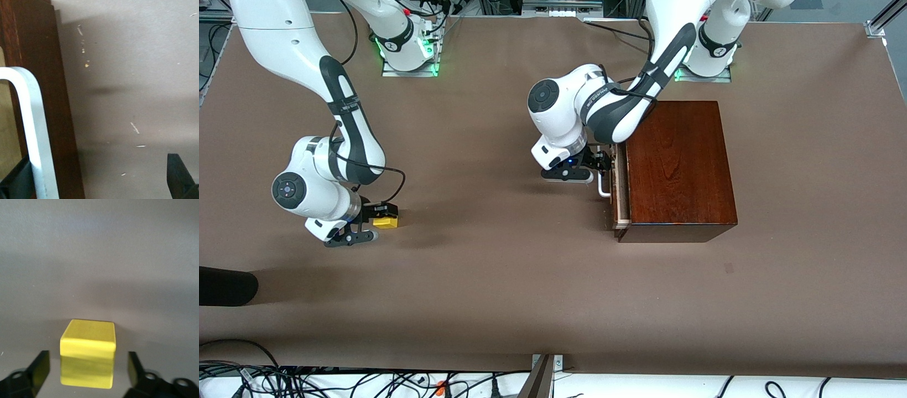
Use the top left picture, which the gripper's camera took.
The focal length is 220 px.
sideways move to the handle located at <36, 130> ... Left: 3.9 cm.
